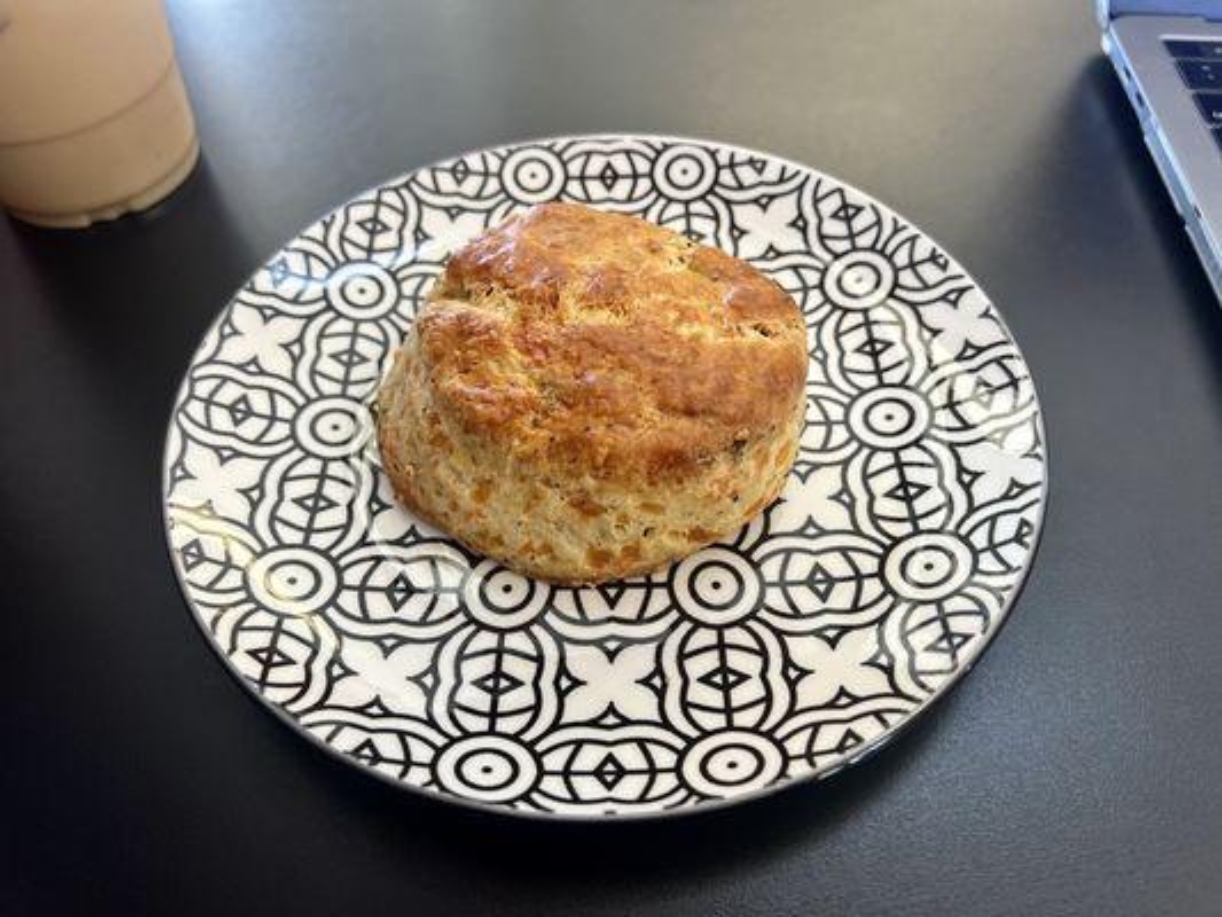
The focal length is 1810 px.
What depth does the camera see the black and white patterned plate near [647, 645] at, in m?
Roughly 0.389 meters
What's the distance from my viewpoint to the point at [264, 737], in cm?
Roughly 38.6 centimeters
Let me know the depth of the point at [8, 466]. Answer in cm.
Roughly 44.0 centimeters
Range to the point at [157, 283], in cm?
Roughly 47.9 centimeters
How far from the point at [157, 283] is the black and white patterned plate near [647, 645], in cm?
Roughly 17.9 centimeters
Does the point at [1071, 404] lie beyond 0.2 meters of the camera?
Yes
